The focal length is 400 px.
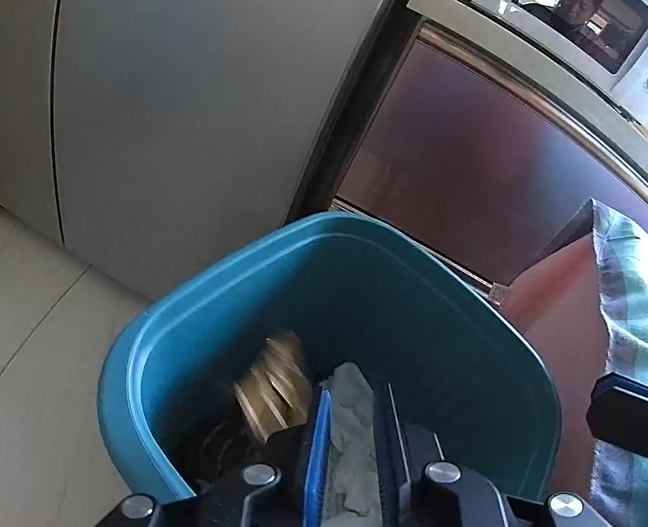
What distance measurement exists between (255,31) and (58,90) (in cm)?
41.8

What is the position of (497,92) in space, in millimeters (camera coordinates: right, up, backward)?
(229, 237, -471)

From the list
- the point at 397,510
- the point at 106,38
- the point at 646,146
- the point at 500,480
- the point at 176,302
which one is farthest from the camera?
the point at 106,38

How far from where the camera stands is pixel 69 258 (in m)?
0.875

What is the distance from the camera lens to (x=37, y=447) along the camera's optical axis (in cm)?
57.8

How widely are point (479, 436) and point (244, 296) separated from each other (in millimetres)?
177

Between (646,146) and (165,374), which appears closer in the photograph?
(165,374)

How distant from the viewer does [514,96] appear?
18.31 inches

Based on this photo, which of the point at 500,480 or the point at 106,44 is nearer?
the point at 500,480

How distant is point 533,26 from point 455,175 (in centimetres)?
33.2

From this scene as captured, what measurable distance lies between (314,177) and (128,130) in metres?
0.324

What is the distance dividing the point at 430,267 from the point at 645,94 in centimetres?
69.1

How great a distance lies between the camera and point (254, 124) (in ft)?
1.694

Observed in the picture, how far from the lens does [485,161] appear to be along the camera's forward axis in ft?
1.763

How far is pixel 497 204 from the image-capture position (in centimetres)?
56.9

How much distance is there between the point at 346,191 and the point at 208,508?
612 mm

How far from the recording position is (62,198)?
73.0 cm

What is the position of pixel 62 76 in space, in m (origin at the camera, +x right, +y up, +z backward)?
(-0.463, 0.337, -0.538)

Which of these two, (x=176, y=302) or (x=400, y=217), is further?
(x=400, y=217)

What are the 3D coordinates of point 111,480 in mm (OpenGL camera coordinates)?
(-418, -401, -604)

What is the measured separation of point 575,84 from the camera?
1.381ft

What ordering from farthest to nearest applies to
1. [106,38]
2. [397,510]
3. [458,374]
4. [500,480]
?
[106,38] > [458,374] > [500,480] > [397,510]

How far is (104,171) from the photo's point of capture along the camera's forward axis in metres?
0.647
